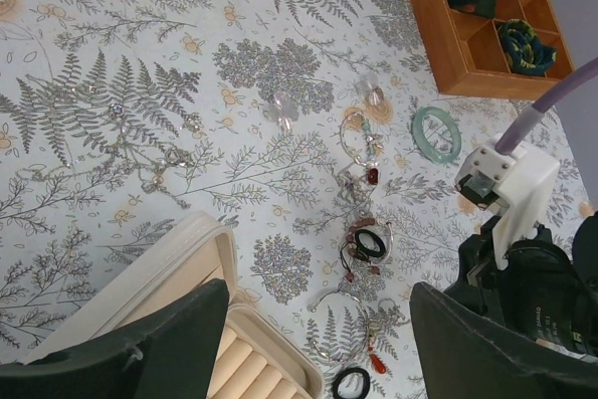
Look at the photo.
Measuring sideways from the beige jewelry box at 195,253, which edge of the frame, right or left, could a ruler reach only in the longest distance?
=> right
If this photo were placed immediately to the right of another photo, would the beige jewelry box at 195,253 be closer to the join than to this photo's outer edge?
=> yes
